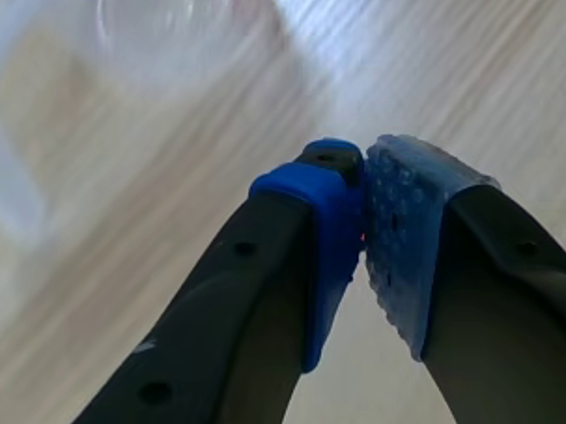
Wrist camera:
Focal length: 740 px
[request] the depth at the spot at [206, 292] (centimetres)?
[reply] approx. 8.5 centimeters
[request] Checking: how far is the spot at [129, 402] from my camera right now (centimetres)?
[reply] approx. 6.9 centimeters
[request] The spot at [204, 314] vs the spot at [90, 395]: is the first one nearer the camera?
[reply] yep
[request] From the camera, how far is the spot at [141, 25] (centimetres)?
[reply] approx. 26.6 centimeters
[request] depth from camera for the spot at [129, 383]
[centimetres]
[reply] approx. 7.2 centimeters
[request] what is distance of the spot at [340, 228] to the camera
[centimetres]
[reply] approx. 11.5 centimeters
